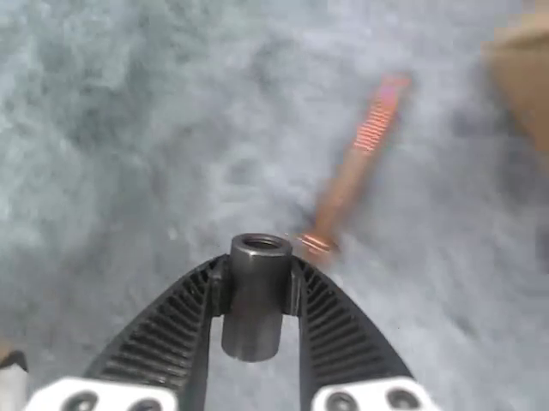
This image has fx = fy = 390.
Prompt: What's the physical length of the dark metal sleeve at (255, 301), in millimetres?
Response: Somewhere around 40 millimetres.

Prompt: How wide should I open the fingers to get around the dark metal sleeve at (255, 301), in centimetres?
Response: Somewhere near 1.7 centimetres.

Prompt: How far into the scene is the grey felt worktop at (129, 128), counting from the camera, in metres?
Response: About 0.148 metres.

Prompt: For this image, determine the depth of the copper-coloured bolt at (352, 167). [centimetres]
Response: 14.9 centimetres.

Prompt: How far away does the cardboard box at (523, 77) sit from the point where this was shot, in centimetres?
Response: It's roughly 13.7 centimetres from the lens.

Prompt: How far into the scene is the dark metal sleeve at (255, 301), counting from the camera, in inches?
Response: Roughly 4.6 inches from the viewpoint.

